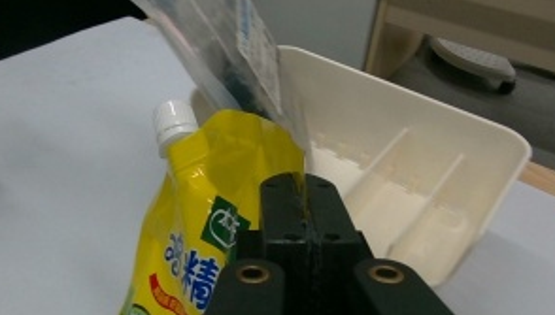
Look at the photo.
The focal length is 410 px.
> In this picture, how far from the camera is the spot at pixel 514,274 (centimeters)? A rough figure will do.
32 centimeters
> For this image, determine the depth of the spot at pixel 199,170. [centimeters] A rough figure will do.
15 centimeters
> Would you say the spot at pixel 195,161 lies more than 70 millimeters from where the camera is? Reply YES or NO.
YES
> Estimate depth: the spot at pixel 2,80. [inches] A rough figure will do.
20 inches
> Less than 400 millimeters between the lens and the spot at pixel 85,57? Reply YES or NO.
NO
